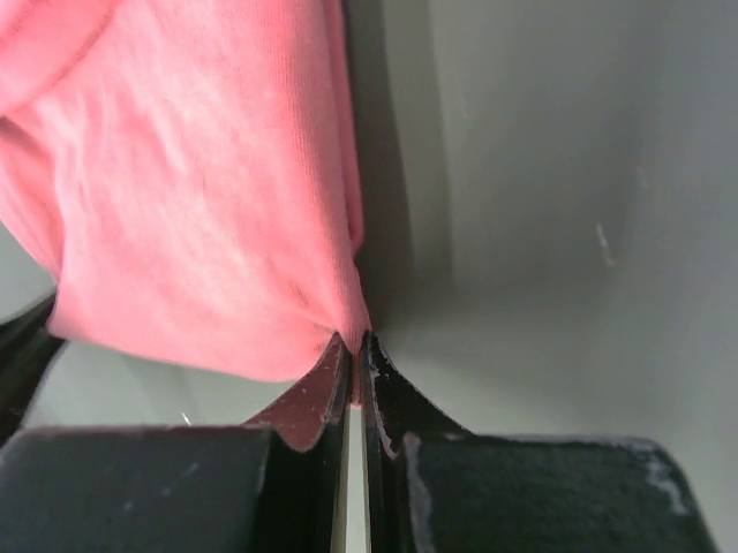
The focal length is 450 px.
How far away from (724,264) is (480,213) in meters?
0.053

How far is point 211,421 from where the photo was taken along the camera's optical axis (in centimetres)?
24.9

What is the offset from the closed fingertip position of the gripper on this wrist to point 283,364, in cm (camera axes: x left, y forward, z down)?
(2.8, 1.8, 1.1)

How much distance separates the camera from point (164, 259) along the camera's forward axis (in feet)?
0.568

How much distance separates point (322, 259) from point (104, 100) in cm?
10.0

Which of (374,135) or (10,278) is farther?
(10,278)

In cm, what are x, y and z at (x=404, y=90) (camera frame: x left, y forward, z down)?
(-0.9, 11.2, -4.7)

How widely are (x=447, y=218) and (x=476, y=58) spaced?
0.129 feet

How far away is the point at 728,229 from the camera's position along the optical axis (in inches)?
3.57

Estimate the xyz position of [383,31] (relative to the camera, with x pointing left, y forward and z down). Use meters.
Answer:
(-0.004, 0.108, -0.060)

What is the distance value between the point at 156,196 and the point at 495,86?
0.401 feet

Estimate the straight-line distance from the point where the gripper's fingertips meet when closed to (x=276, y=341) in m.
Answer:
0.032

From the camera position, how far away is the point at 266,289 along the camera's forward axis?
0.149 m

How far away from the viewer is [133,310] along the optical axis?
0.638ft

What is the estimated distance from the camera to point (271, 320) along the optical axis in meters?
0.158

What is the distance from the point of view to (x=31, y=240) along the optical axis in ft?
0.723

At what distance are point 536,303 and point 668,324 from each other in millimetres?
30

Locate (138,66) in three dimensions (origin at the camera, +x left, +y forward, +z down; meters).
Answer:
(0.074, 0.143, -0.069)

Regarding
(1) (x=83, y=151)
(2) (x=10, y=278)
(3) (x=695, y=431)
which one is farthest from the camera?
(2) (x=10, y=278)

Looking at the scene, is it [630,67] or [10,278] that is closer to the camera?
[630,67]

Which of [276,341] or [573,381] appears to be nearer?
[573,381]

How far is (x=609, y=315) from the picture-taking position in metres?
0.111

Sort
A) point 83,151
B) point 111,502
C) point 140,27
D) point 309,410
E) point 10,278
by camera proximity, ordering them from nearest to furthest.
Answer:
point 111,502
point 309,410
point 140,27
point 83,151
point 10,278

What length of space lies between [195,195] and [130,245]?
0.157 feet

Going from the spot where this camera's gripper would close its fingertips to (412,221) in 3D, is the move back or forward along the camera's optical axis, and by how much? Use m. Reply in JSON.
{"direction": "back", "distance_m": 0.021}

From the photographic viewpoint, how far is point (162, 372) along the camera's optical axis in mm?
254

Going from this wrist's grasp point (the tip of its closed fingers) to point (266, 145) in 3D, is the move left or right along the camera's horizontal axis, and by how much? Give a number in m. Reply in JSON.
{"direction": "left", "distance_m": 0.026}
